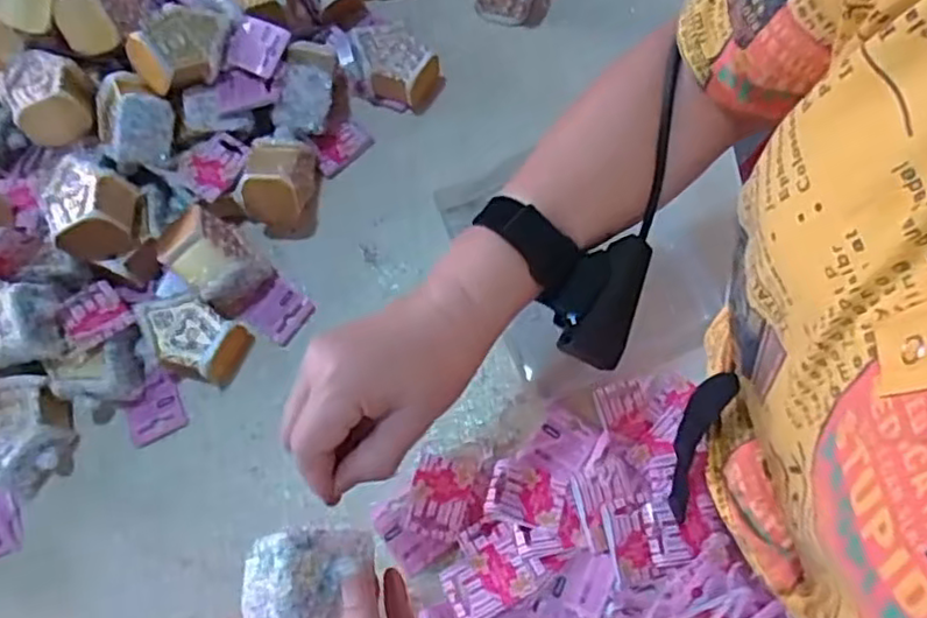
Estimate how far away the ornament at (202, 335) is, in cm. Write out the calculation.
Endpoints: (137, 307), (240, 368)
Actual span ≈ 10.1 cm
Span in the image = √((240 − 137)² + (368 − 307)²) = 120 px
Focal length ≈ 750 px
Distance from the camera = focal length × actual span ÷ span in the image = 750 × 10.1 ÷ 120 = 63.1 cm
